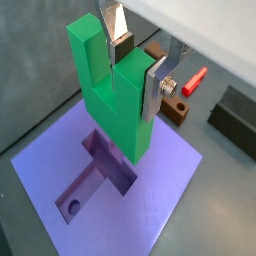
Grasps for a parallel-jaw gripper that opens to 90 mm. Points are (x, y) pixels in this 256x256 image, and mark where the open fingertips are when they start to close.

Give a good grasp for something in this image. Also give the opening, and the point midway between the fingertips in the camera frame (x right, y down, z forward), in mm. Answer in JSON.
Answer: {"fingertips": [[189, 78], [201, 88]], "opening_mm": 39, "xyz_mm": [192, -93, 425]}

